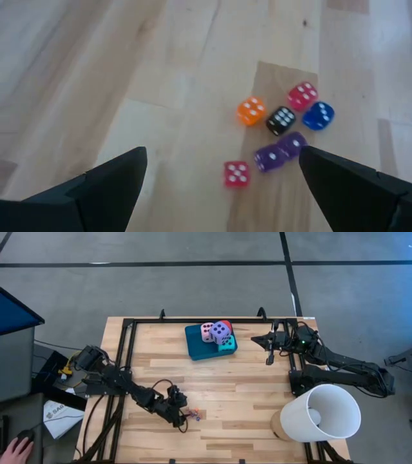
[request] The small dice at 282,143 sits on which side of the fingers, left or right?
[reply] right
[request] How far to go forward till I'm level with the small dice at 282,143? Give it in millimetres.
[reply] 16
